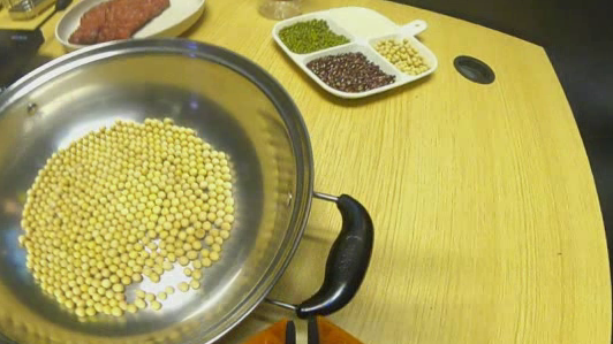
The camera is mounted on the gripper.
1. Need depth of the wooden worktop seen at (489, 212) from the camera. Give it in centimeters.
About 28.4 centimeters.
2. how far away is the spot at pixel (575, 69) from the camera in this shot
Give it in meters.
About 0.474 meters.
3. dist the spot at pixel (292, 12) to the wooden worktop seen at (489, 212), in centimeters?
About 35.4 centimeters.
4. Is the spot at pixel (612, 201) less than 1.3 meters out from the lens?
Yes.
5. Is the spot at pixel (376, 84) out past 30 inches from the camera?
No.
